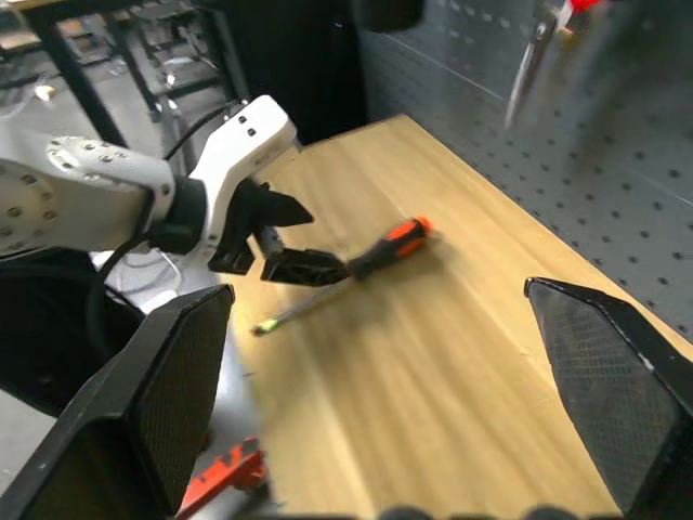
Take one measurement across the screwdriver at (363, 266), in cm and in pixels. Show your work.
True span ~ 17.8 cm
Opposite edges: (258, 336), (429, 223)
Apparent span = sqrt((429 - 258)**2 + (336 - 223)**2) = 205 px
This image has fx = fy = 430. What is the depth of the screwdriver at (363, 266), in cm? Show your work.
Distance = focal length * true span / apparent span = 430 * 17.8 / 205 = 37.3 cm
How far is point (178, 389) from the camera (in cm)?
7.4
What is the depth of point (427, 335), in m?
0.326
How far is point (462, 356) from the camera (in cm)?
30.6
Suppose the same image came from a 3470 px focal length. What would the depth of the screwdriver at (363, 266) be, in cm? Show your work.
Distance = focal length * true span / apparent span = 3470 * 17.8 / 205 = 301.3 cm
